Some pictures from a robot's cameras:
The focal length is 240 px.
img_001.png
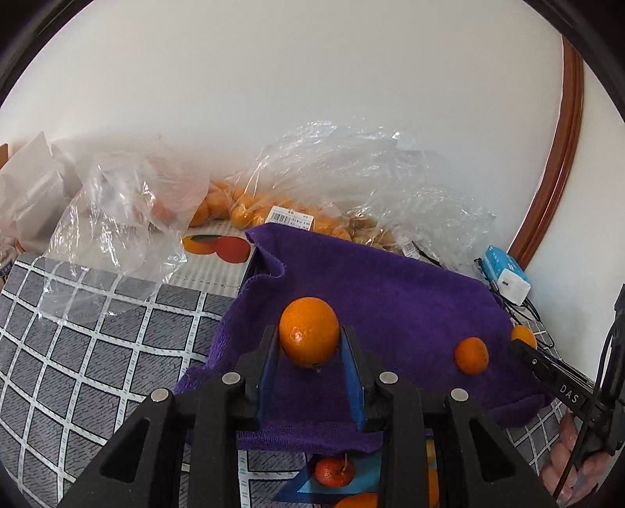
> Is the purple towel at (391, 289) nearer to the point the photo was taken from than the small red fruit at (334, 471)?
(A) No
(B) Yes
(A)
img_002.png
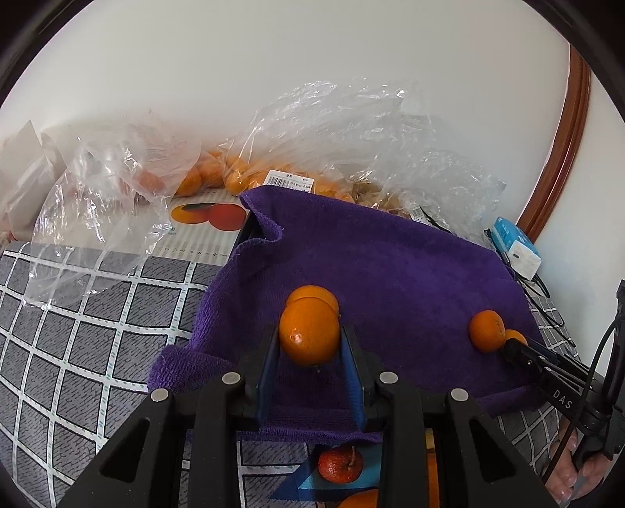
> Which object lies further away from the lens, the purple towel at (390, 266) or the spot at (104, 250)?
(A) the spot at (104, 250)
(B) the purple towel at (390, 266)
(B)
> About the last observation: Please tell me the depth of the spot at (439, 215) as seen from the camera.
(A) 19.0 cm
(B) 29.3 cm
(B)
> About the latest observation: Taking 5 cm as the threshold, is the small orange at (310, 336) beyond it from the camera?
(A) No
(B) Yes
(B)
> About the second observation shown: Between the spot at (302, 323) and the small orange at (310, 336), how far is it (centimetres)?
0.7 cm
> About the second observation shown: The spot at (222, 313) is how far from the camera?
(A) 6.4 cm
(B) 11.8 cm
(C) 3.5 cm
(B)
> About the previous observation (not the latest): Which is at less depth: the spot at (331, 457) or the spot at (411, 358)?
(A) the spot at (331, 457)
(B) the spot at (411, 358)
(A)
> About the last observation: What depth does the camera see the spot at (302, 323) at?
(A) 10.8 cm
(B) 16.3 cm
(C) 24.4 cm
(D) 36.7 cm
(A)
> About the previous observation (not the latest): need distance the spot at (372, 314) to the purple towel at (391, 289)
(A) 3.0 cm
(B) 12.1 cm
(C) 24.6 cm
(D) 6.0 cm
(D)
